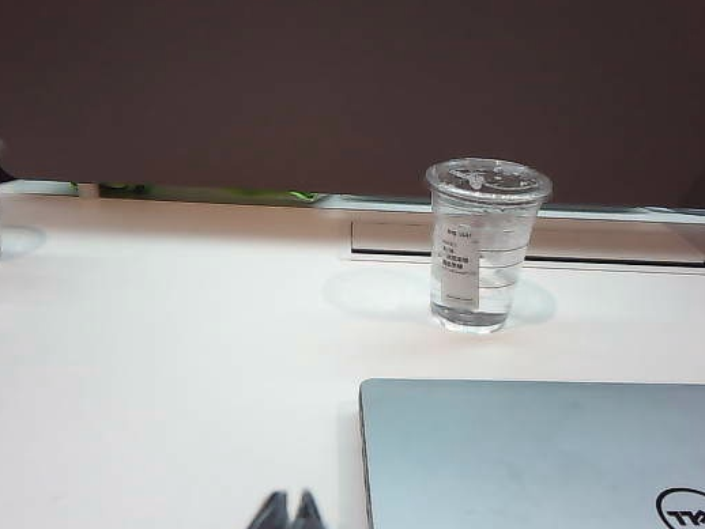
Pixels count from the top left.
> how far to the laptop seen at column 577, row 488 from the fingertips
Roughly 26.1 cm
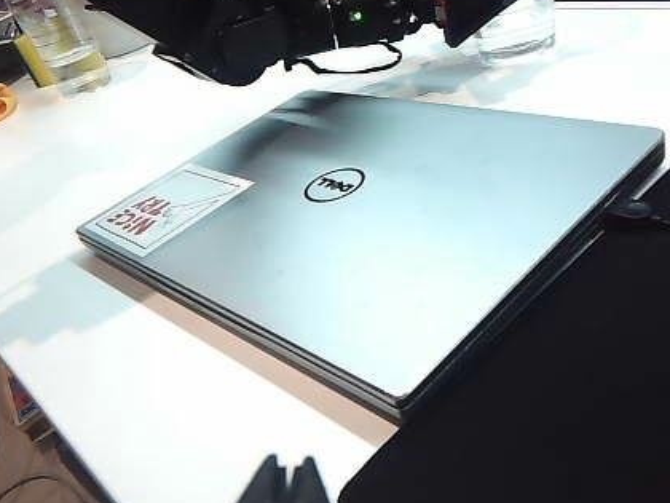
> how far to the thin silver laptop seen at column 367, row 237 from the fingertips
Roughly 29.8 cm
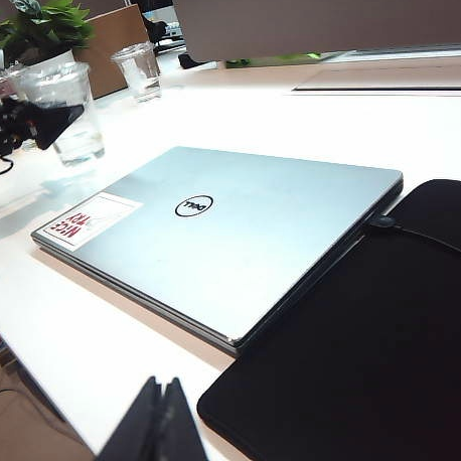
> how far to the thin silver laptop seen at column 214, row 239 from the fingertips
Roughly 29.8 cm
